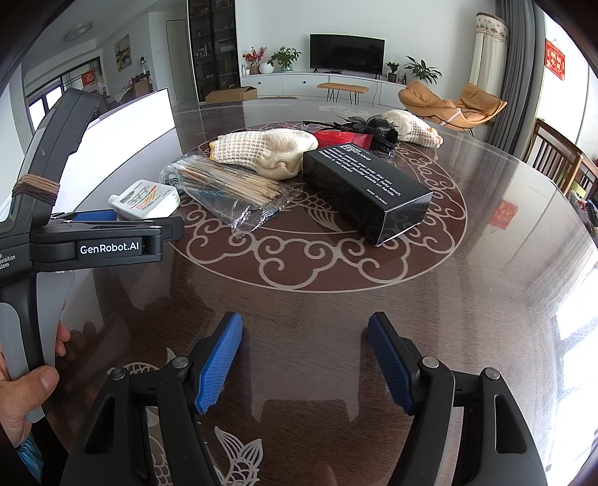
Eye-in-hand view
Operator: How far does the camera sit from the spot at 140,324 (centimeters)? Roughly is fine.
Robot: In camera coordinates, the spot at 140,324 has a depth of 12 centimeters.
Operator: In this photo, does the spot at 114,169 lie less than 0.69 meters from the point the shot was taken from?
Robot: yes
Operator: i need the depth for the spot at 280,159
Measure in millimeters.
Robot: Relative to the camera, the spot at 280,159 sits at a depth of 202 millimeters.
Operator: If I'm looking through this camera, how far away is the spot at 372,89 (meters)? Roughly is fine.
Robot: The range from the camera to the spot at 372,89 is 2.03 meters.
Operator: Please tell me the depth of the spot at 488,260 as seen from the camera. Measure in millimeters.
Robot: The spot at 488,260 lies at roughly 158 millimeters from the camera.
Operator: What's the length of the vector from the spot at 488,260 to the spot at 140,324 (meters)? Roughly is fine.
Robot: The segment joining the spot at 488,260 and the spot at 140,324 has a length of 0.28 meters.
